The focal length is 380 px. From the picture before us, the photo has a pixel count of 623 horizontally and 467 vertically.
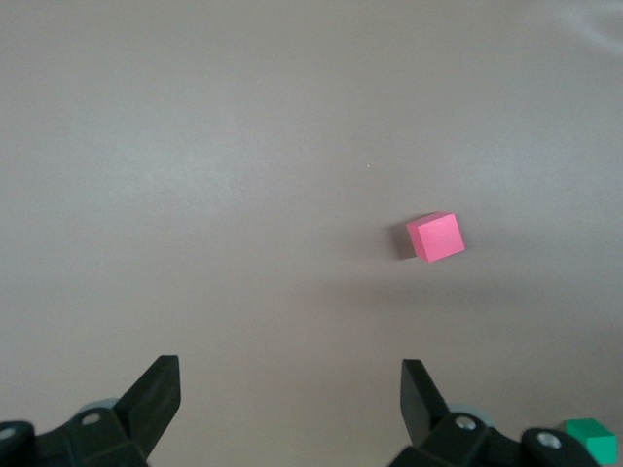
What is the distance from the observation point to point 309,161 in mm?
611

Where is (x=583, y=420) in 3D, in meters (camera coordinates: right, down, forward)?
(0.479, 0.326, 0.666)

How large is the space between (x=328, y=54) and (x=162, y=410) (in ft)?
1.916

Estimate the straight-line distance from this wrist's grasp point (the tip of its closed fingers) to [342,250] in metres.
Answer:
0.469

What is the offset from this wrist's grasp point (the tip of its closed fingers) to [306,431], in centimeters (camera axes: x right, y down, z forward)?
(-0.4, 27.9, 49.5)

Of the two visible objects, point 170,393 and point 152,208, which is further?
point 152,208

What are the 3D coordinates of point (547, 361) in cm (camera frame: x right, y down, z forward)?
(41.0, 21.8, 65.7)

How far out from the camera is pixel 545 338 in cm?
65.3

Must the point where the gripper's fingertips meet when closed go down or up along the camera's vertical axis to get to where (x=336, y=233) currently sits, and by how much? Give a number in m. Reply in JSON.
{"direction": "up", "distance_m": 0.068}

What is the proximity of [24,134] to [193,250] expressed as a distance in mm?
319

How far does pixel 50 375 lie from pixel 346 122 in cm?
65.4

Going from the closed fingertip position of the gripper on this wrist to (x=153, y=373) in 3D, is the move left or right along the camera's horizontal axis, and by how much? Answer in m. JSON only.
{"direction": "left", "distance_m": 0.047}

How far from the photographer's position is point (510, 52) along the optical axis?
60.2cm

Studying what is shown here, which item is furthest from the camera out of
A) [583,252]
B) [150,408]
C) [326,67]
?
[583,252]

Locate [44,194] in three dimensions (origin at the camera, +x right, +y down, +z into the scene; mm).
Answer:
(-436, -70, 603)

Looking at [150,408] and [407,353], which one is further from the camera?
[407,353]

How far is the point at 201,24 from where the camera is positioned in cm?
58.4

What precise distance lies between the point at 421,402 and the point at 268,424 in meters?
0.614

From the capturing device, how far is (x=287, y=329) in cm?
63.9

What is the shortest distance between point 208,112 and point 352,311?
402 millimetres

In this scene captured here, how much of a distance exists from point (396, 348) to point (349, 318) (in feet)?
0.321

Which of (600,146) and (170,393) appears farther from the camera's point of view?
(600,146)

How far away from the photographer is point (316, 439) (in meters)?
0.662

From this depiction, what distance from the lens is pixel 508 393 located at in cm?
66.2

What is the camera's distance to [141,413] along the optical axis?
0.389 ft

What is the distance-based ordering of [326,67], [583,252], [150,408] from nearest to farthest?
1. [150,408]
2. [326,67]
3. [583,252]

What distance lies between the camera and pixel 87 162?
0.600 m
